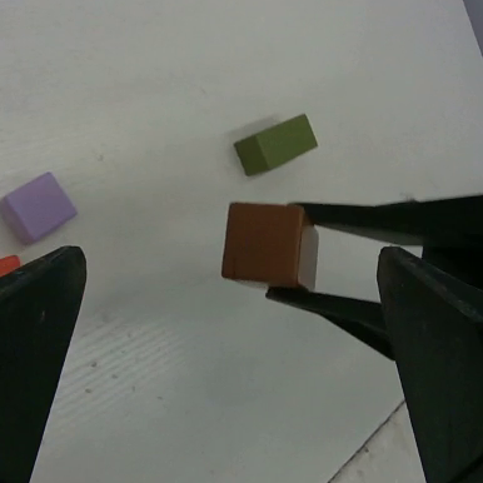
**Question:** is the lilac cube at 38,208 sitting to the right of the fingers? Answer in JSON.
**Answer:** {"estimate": false}

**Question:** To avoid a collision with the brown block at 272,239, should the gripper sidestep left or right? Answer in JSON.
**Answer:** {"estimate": "left"}

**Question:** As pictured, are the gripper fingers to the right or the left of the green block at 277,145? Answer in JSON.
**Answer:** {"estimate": "left"}

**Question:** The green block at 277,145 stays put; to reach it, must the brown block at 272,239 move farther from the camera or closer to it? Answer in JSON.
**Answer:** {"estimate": "farther"}

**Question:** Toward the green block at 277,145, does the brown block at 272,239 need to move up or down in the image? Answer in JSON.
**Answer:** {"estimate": "up"}

